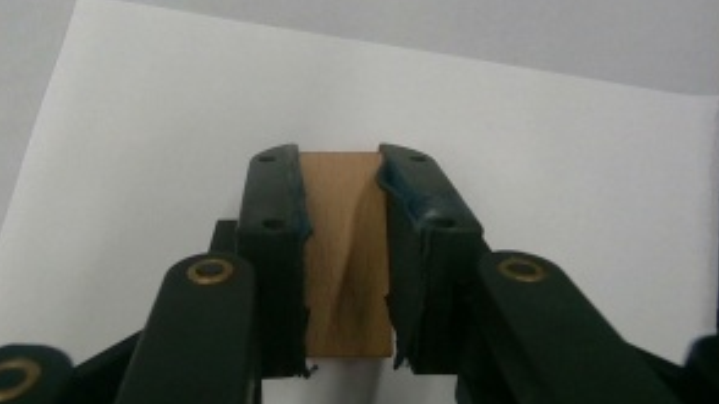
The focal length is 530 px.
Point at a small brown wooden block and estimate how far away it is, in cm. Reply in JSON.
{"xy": [343, 250], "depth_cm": 10.1}
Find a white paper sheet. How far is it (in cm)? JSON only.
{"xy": [578, 160], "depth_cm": 11.5}
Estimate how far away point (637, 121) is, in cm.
11.7
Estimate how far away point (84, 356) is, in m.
0.108
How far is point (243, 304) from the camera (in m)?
0.071
